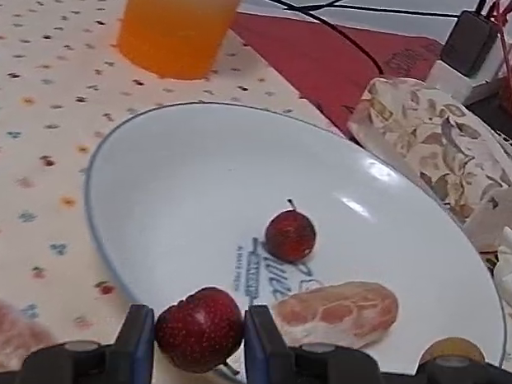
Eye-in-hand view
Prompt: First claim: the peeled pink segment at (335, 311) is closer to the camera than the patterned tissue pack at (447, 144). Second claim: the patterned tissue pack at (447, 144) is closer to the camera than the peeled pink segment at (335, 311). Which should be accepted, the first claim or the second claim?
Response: The first claim

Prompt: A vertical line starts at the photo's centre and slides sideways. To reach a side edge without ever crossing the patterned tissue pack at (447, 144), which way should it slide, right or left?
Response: Left

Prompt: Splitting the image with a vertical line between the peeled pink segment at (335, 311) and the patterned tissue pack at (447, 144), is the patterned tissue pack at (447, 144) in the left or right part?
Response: Right

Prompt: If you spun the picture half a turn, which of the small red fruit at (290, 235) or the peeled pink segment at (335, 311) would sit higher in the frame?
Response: The peeled pink segment

